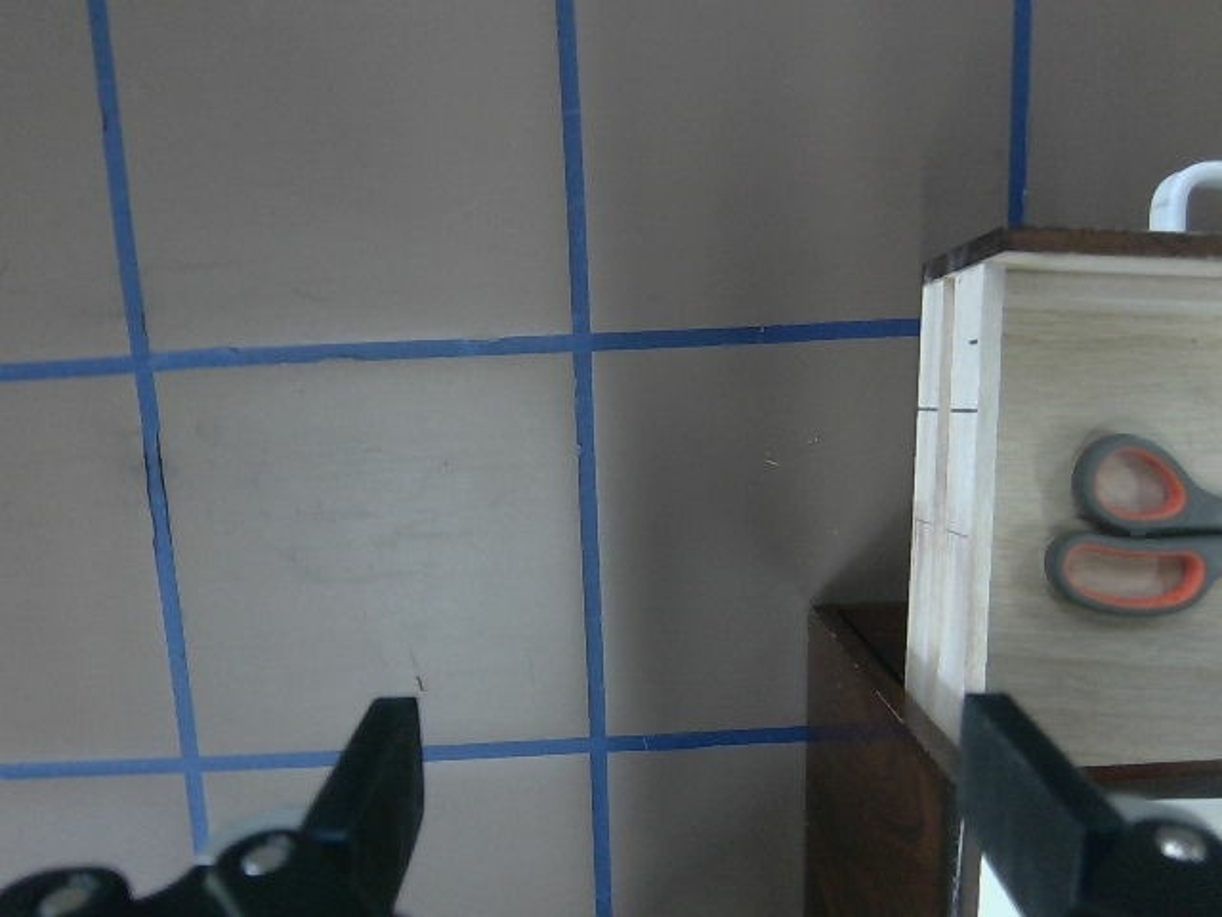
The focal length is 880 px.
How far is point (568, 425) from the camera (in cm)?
49.4
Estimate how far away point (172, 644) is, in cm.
49.2
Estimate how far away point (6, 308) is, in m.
0.475
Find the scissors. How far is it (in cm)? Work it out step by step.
Location: (1156, 562)
Edge pixels: (1116, 614), (1170, 453)
Span in pixels = √((1170 − 1116)² + (614 − 453)²) = 170 px
True span ≈ 7.2 cm
Depth = focal length × true span / span in pixels = 880 × 7.2 / 170 = 37.3 cm
